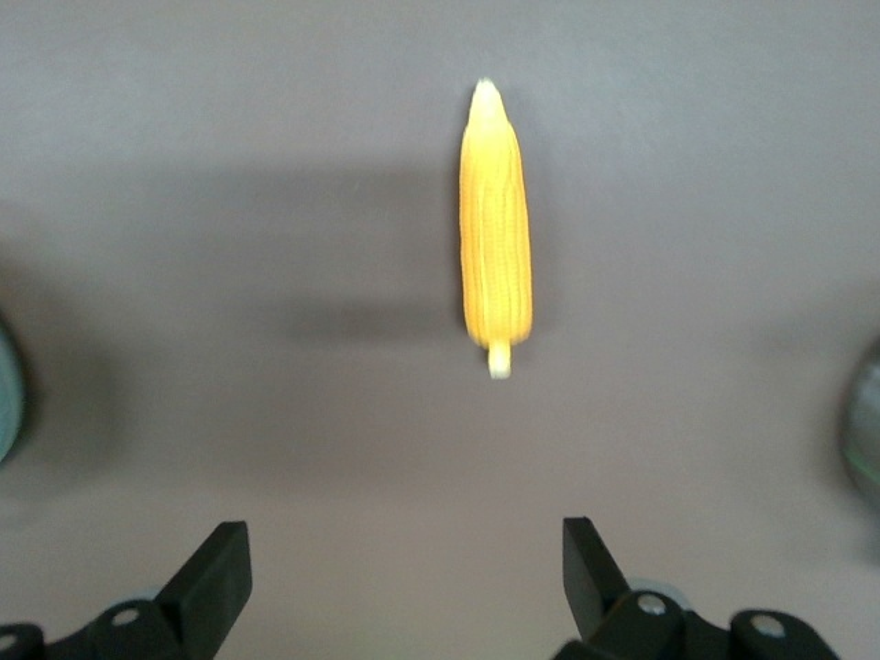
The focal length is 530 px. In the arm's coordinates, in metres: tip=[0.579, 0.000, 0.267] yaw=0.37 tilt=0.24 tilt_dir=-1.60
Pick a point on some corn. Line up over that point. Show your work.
Corn: at (497, 255)
Spot straight below the gripper: (459, 293)
Offset right in the image ≈ 0.028 m
Offset up in the image ≈ 0.039 m
Image right, in the arm's axes = (cos(yaw), sin(yaw)) = (cos(0.37), sin(0.37)) = (0.932, 0.362)
Image up, in the arm's axes = (-sin(yaw), cos(yaw)) = (-0.362, 0.932)
Move = offset right × image right + offset up × image up = 0.028 × (0.932, 0.362) + 0.039 × (-0.362, 0.932) = (0.012, 0.046) m
New position = tip + move = (0.579, 0.000) + (0.012, 0.046) = (0.591, 0.046) m
Distance to move = √(0.012² + 0.046²) = 0.048 m
Lined up to begin with (within 0.02 m)? 0.048 ≥ 0.02, so no
